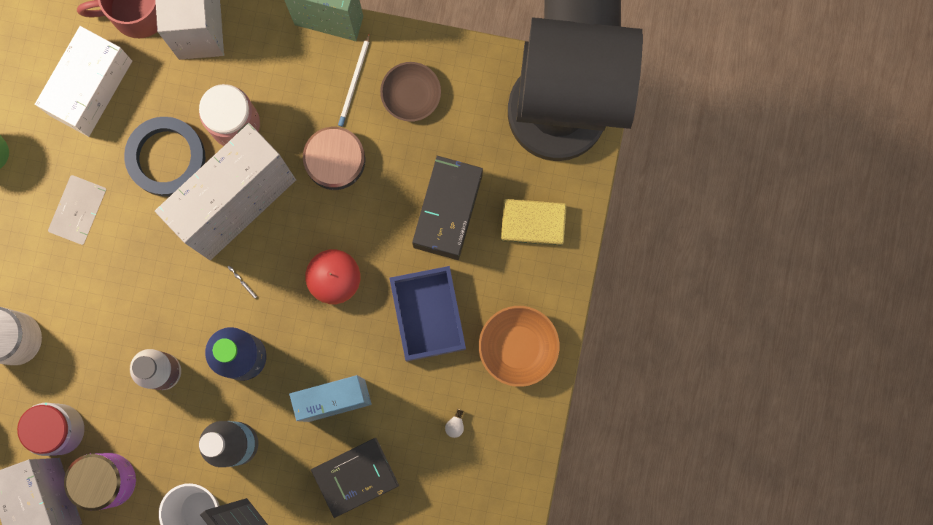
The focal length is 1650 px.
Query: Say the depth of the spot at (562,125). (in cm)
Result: I'd say 213 cm.
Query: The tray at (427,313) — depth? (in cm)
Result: It's about 229 cm away.
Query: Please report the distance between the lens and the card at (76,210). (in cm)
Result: Roughly 231 cm from the viewpoint.
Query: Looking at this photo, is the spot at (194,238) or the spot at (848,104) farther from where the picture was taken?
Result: My answer is the spot at (848,104).
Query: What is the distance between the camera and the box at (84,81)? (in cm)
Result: About 224 cm from the camera.
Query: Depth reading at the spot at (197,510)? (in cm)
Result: Estimated at 226 cm.
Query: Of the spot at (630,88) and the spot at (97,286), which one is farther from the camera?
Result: The spot at (97,286), it's more distant.
